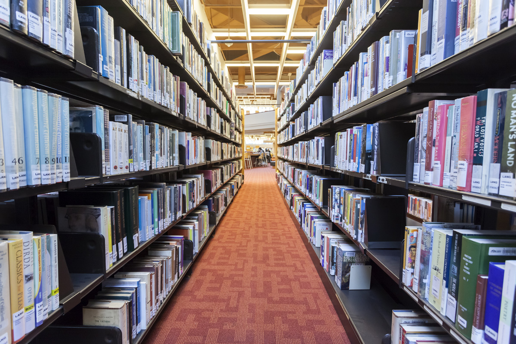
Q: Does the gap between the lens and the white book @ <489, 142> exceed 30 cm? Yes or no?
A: Yes.
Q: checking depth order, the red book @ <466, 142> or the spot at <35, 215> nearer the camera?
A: The red book @ <466, 142>.
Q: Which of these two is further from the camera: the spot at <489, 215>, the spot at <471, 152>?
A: The spot at <489, 215>.
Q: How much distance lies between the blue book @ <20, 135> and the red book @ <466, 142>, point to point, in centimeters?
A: ~104.5 cm.
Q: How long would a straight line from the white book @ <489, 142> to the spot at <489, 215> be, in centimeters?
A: ~42.1 cm.
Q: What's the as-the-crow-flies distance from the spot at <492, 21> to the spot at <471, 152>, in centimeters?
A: ~28.4 cm.
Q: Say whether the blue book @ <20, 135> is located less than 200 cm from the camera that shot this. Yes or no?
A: Yes.
